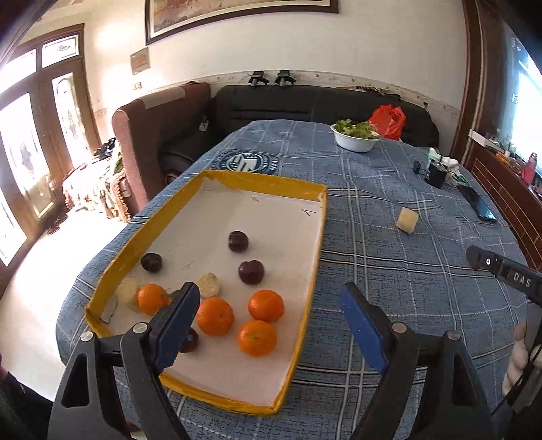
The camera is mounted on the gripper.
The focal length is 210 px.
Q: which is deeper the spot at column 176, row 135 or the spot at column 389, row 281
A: The spot at column 176, row 135
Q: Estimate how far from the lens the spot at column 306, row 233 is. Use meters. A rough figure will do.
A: 0.30 m
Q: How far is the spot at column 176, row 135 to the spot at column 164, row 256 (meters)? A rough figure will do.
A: 1.40 m
